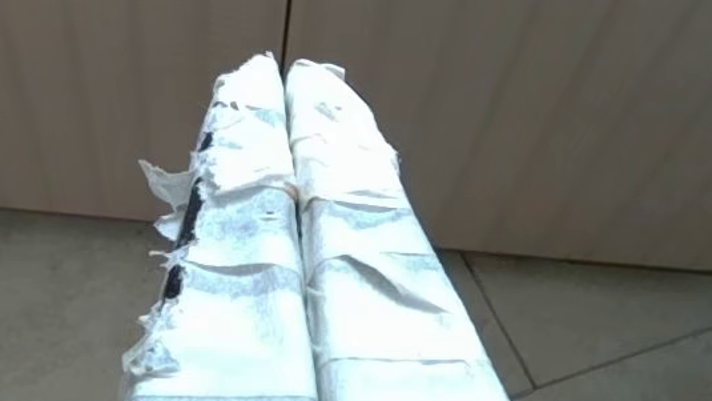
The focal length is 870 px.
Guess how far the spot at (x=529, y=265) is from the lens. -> 899 mm
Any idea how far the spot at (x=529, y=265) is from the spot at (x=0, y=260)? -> 519 mm
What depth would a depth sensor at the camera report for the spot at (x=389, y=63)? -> 609 mm
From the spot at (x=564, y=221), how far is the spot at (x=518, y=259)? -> 115 mm
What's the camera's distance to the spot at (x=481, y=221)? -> 797 mm
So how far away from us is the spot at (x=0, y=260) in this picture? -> 812 mm
